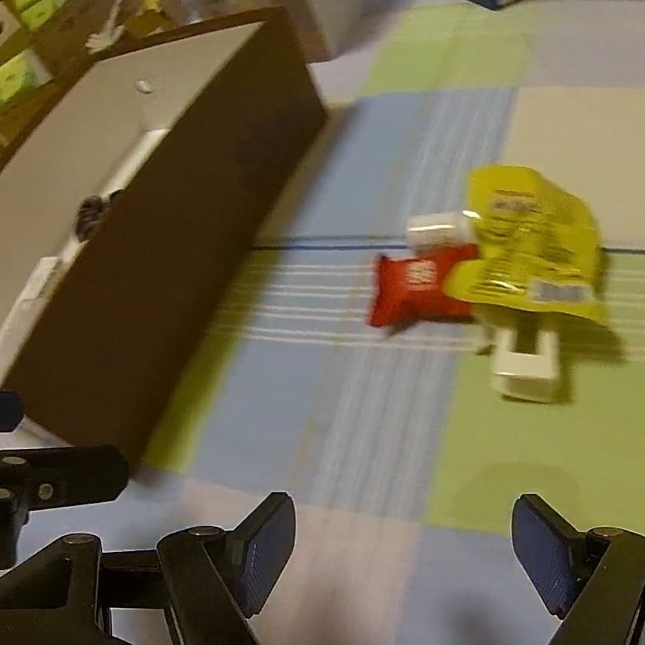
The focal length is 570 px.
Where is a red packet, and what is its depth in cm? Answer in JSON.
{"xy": [411, 293], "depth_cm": 31.5}
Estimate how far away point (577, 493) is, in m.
0.26
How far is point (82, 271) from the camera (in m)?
0.26
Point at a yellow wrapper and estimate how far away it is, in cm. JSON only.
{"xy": [538, 238], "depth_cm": 28.4}
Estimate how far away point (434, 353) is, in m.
0.32
